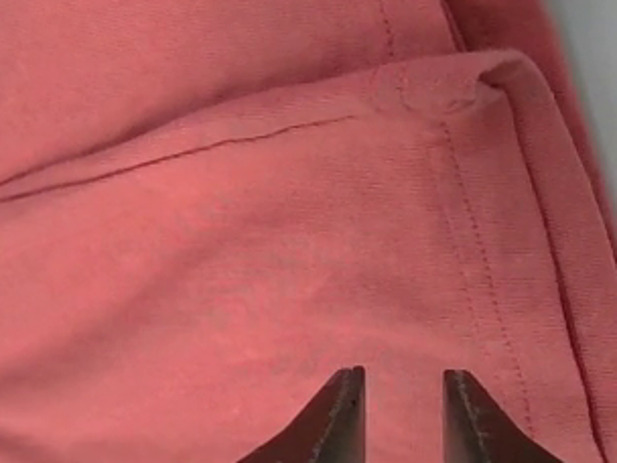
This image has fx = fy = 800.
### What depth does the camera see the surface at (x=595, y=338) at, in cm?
16.5

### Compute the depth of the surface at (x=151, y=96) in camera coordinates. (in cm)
19.9

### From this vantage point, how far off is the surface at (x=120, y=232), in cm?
21.8

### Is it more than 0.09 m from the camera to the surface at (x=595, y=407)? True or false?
True

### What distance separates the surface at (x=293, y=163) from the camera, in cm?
18.2

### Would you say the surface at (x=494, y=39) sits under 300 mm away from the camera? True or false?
True

